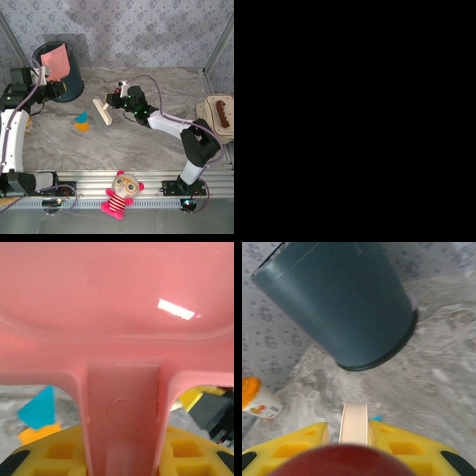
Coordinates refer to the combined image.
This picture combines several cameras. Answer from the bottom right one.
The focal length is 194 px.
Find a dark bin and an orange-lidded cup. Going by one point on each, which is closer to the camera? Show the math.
Dark bin: at (335, 298), depth ≈ 30.5 cm
Orange-lidded cup: at (251, 399), depth ≈ 44.9 cm
Depths: 30.5 < 44.9
Answer: dark bin
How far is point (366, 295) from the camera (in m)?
0.32
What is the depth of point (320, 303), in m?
0.31
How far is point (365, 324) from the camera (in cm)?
34.1
